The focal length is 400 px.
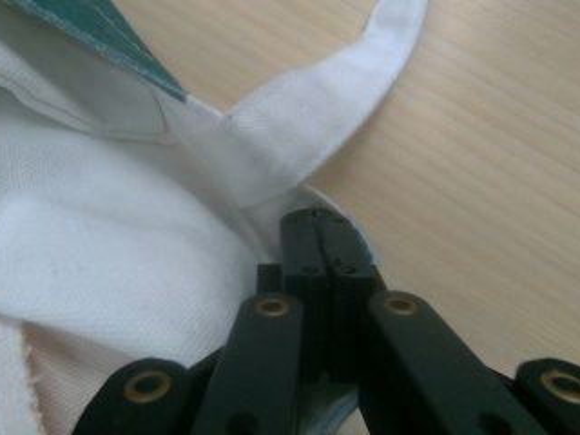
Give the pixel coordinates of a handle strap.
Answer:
[327, 109]

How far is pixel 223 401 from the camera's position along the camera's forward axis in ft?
0.17

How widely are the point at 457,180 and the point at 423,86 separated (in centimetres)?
4.4

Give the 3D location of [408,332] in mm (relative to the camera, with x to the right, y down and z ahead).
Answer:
(19, 19, 65)

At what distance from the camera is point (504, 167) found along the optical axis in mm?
155

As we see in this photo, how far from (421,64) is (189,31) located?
3.86 inches

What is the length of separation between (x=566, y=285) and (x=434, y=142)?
0.221ft

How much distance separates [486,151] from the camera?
156 mm

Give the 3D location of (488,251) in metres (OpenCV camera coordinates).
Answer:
(0.068, 0.012, 0.139)

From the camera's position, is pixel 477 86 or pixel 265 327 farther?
pixel 477 86

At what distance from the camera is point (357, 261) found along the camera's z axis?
8.3cm

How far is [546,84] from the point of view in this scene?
178mm

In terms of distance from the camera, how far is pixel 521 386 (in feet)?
0.19

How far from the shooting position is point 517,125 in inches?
6.49

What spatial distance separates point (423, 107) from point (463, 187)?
0.04 m

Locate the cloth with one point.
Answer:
(73, 225)

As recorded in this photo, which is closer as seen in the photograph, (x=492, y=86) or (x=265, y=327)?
(x=265, y=327)

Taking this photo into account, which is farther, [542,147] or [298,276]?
[542,147]

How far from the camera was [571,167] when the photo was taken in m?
0.16
